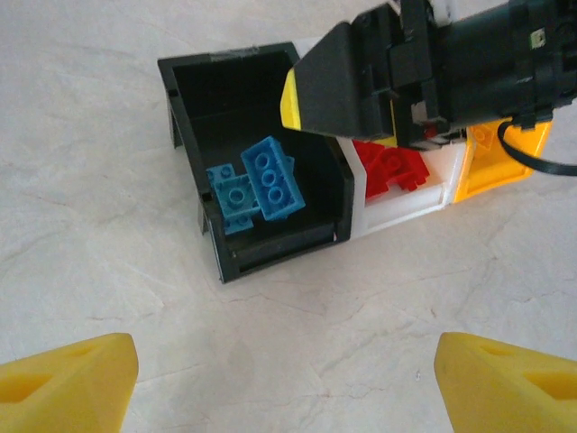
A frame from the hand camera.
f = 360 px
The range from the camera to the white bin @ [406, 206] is 0.330 m.
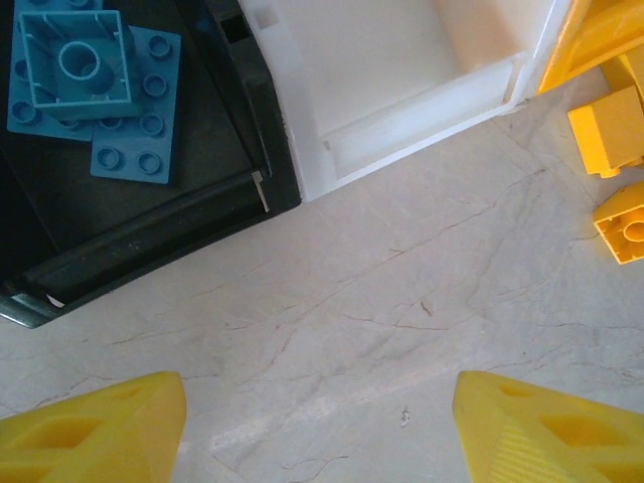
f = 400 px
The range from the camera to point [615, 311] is 0.238 m.
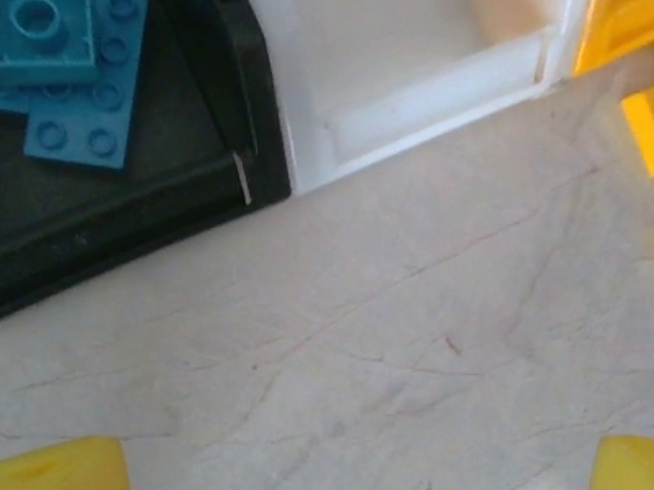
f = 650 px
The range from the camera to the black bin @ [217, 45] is 0.192 m.
